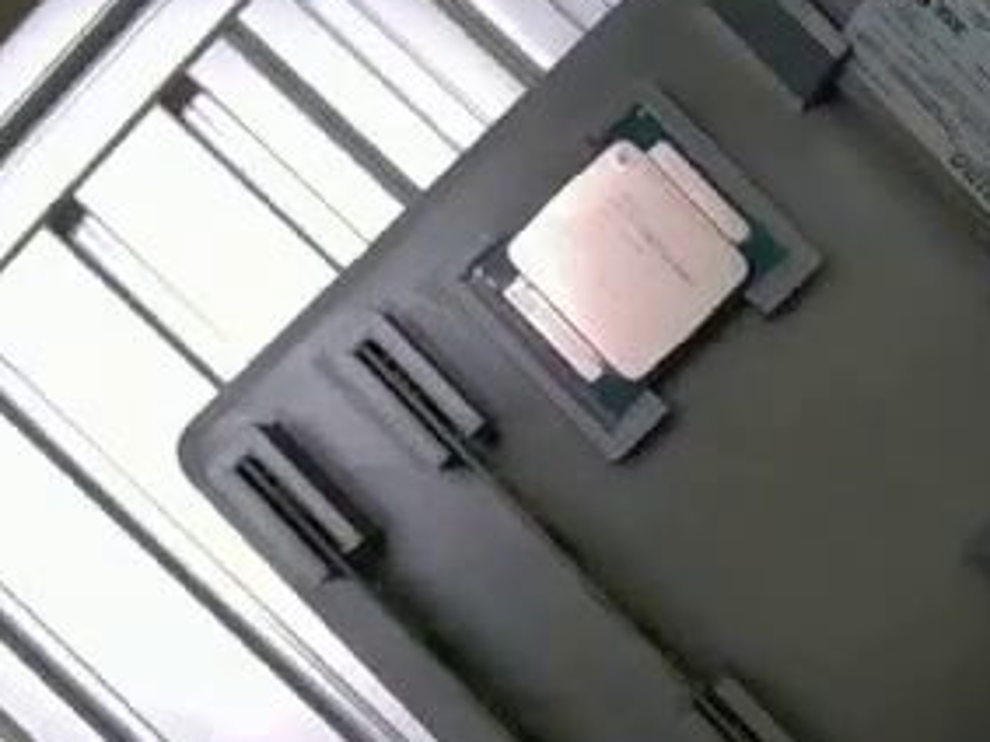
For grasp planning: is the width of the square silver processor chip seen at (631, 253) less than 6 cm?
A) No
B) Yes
B)

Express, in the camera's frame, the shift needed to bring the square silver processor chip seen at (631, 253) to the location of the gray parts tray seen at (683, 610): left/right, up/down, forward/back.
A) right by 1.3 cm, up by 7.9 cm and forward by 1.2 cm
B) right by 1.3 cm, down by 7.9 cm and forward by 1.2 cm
B)

